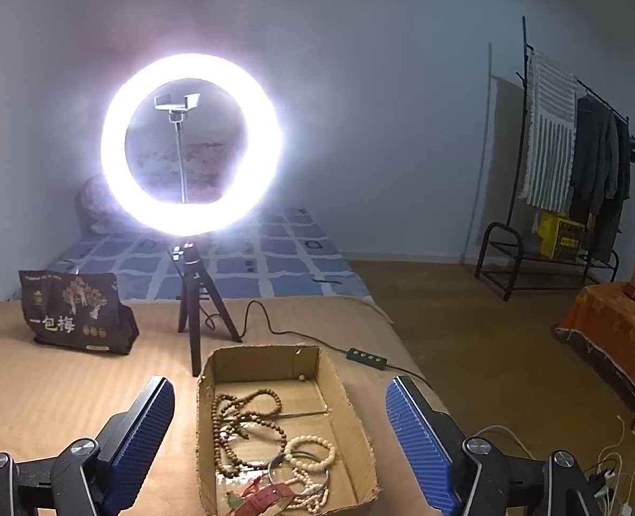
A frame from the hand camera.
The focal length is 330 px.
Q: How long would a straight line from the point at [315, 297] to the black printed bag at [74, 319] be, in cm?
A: I get 51.8 centimeters.
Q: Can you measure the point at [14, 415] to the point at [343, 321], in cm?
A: Looks like 64.0 centimeters.
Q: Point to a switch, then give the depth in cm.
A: [367, 359], 53.3 centimeters
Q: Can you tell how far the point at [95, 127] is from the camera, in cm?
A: Approximately 112.6 centimeters.
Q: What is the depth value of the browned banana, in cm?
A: This photo doesn't show any browned banana.
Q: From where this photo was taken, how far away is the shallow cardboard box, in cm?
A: 38.0 centimeters from the camera.
